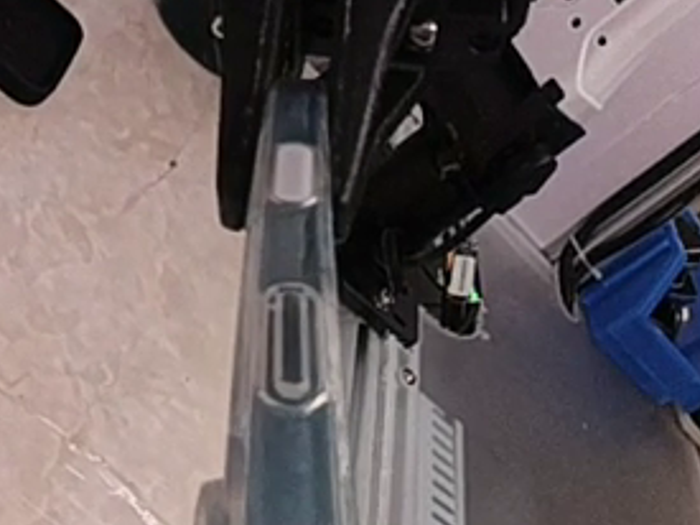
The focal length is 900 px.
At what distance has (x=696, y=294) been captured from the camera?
2.852ft

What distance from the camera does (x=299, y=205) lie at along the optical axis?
114mm

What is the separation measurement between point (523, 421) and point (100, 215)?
331 mm

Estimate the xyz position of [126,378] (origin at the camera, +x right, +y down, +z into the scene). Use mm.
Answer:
(-85, 45, 336)

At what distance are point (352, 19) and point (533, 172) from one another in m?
0.371

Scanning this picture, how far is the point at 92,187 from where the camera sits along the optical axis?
383 mm

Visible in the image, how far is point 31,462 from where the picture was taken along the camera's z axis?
278 mm

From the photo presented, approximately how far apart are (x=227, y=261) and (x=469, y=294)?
239 millimetres

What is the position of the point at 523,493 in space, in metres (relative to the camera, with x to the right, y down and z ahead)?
(0.106, 0.141, 0.532)

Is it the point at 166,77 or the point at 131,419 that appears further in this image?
the point at 166,77

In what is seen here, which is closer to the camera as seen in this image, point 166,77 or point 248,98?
point 248,98

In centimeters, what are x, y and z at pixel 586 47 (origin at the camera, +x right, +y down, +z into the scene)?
(13.0, -11.3, 46.9)

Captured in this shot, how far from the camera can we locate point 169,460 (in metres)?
0.330

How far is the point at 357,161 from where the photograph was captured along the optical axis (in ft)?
0.519

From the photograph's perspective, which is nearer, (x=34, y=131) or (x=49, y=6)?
(x=34, y=131)

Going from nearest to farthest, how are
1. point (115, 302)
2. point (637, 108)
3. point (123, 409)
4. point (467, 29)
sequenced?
point (467, 29) < point (123, 409) < point (115, 302) < point (637, 108)

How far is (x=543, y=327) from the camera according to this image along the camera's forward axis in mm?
726

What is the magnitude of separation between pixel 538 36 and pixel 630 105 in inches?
12.11

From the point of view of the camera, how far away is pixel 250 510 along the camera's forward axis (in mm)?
69

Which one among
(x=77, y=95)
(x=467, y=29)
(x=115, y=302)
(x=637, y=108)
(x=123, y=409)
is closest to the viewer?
(x=467, y=29)

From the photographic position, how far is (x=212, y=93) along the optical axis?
51.7 cm

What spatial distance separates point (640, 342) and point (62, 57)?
22.97 inches

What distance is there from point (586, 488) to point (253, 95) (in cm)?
52.7
